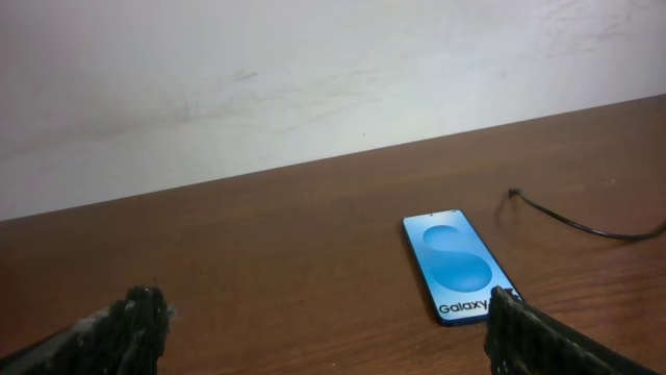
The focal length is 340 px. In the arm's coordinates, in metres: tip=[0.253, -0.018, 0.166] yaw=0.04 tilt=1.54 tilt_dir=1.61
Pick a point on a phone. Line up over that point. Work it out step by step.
Phone: at (461, 270)
Spot straight below the gripper: below the picture
Gap right in the picture ≈ 0.101 m
Gap up in the picture ≈ 0.186 m
Picture right, in the arm's axes = (cos(yaw), sin(yaw)) = (cos(0.04), sin(0.04)) = (0.999, 0.040)
Picture up, in the arm's axes = (-sin(yaw), cos(yaw)) = (-0.040, 0.999)
Move = gap right × picture right + gap up × picture up = 0.101 × (0.999, 0.040) + 0.186 × (-0.040, 0.999) = (0.093, 0.190) m
Goal = tip + move = (0.253, -0.018) + (0.093, 0.190) = (0.346, 0.172) m
Length of the move = √(0.093² + 0.190²) = 0.212 m
Lined up already (within 0.02 m)? 0.212 ≥ 0.02, so no
